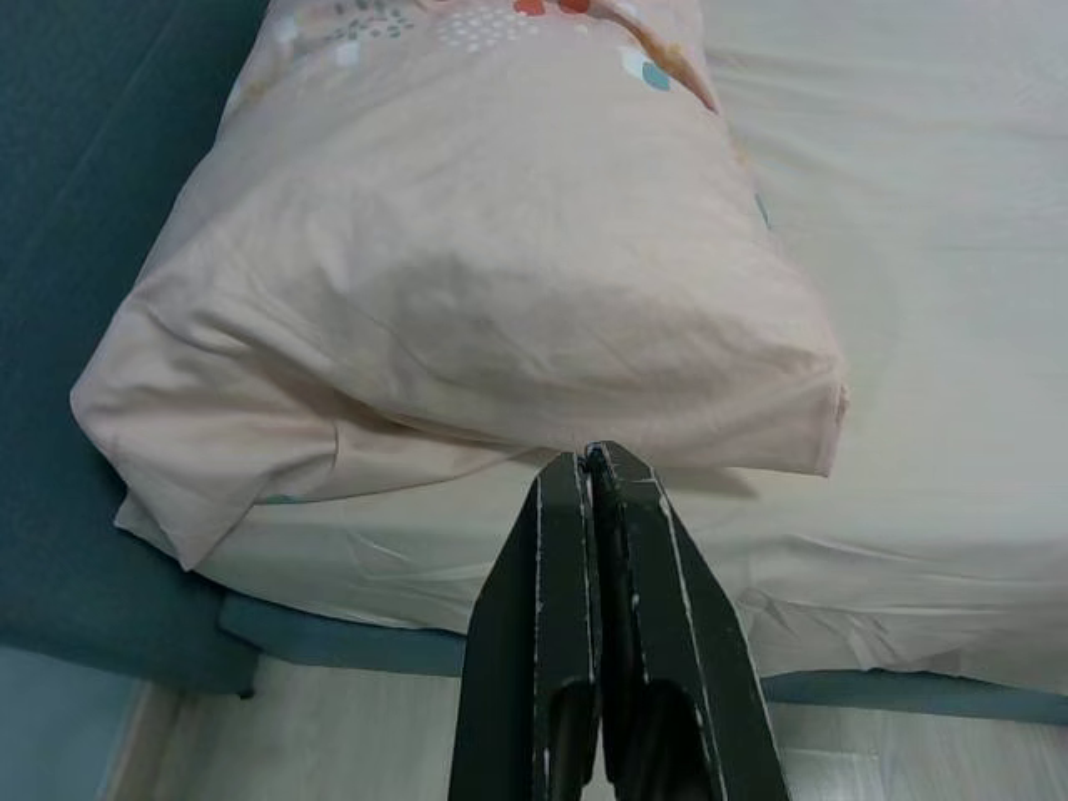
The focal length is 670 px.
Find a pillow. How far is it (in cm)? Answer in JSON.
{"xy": [464, 241], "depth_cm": 31.5}
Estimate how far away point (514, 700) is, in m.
0.065
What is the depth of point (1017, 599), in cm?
37.8
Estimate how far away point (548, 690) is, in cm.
6.4
